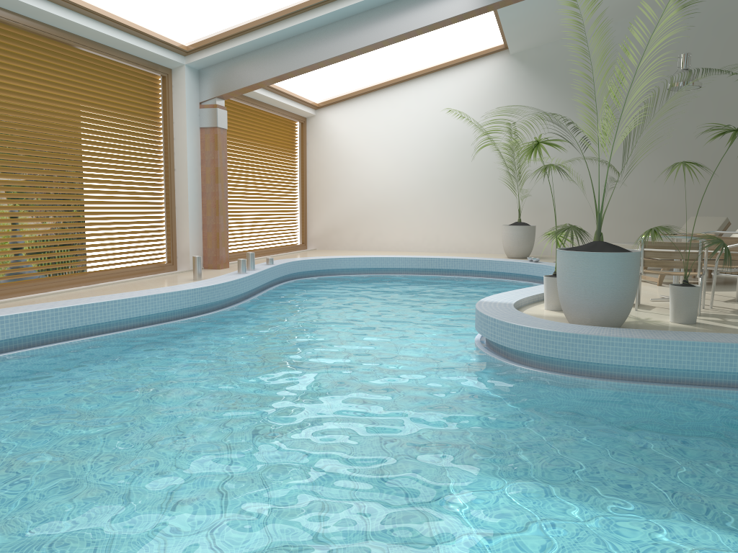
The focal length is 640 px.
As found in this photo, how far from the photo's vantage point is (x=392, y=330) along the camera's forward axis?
6.50 m

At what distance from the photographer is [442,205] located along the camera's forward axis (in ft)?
45.7

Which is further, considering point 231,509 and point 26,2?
point 26,2

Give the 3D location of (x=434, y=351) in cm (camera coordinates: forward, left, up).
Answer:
(554, -57, -65)

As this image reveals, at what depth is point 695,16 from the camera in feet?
40.0

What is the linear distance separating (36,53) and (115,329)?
3.48 meters

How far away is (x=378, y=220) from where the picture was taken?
14350 mm

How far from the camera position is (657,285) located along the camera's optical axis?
8.21 metres

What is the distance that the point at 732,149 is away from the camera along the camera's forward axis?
12.2 m

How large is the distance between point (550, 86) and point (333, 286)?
259 inches

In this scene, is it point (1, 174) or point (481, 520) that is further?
point (1, 174)

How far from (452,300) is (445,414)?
4.80 metres

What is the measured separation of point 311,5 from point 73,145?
3.63 metres

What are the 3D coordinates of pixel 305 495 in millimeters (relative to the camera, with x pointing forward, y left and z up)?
(2768, 276, -947)

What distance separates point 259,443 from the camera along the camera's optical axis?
3.36 metres

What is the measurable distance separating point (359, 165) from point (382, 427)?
1123 cm

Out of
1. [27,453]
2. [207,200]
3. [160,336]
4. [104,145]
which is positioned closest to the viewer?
[27,453]

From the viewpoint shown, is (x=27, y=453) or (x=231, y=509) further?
(x=27, y=453)

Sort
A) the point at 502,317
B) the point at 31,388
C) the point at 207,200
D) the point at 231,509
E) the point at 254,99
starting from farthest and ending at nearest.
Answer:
the point at 254,99
the point at 207,200
the point at 502,317
the point at 31,388
the point at 231,509

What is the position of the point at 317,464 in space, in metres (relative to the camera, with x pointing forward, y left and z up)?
(3.09, 0.25, -0.91)

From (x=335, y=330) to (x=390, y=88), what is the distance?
890 centimetres

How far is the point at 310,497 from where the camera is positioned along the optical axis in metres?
2.74

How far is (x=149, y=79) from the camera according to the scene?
9.41 meters
